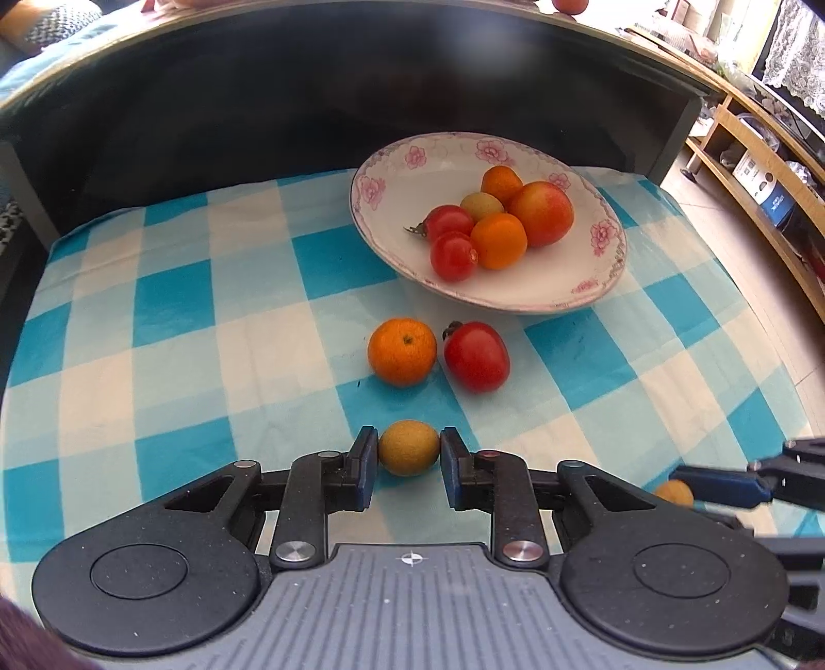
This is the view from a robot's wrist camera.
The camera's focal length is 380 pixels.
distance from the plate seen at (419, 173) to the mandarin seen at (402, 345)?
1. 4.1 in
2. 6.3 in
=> 2.
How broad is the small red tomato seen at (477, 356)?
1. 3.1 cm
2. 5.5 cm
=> 1.
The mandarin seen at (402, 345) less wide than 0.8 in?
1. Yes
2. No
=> 2.
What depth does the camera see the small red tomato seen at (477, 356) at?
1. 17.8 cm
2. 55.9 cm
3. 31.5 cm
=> 1.
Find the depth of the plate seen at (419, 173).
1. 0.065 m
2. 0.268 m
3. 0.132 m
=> 2.
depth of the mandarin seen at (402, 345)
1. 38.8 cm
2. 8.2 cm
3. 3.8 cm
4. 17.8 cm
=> 4.
